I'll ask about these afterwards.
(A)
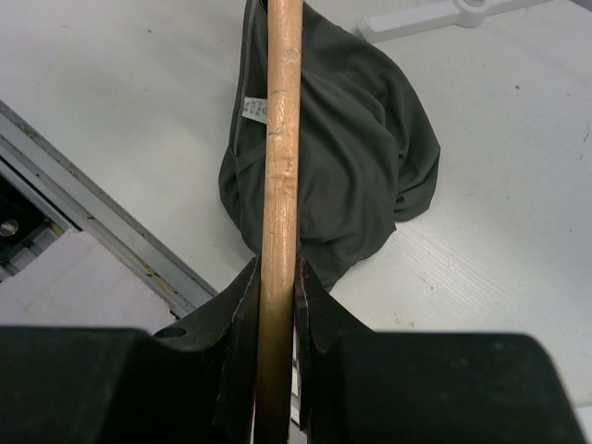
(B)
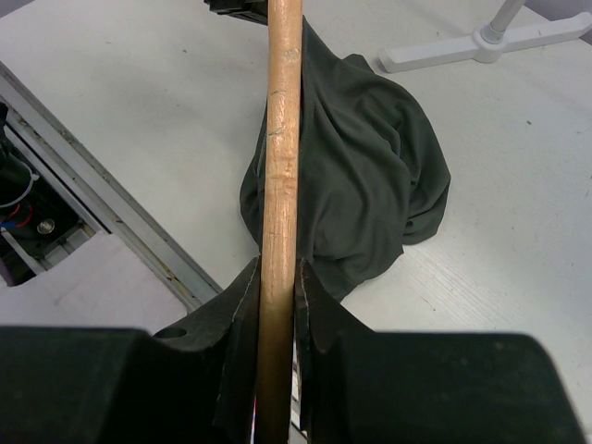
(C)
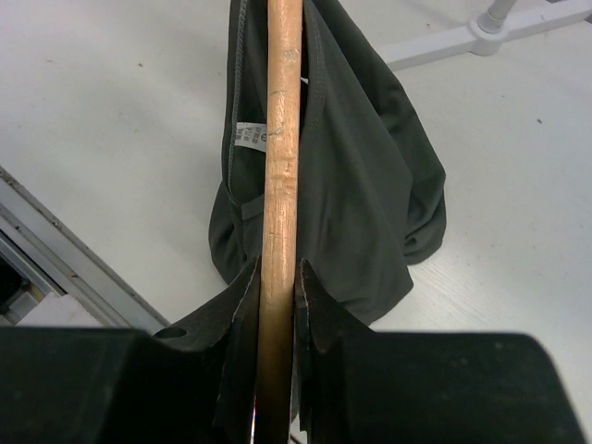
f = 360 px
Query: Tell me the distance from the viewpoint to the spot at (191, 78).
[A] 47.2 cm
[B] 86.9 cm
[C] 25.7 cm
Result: A
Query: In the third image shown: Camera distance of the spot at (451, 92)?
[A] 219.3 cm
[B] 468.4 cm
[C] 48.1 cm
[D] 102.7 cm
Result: C
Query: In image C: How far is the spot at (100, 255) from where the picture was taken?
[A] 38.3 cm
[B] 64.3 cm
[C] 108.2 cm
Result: A
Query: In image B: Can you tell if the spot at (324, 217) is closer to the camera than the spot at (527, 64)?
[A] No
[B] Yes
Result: B
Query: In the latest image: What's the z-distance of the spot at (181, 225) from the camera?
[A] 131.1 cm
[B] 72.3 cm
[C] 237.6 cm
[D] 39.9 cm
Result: D
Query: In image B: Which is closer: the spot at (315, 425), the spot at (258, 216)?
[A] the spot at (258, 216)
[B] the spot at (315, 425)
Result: B
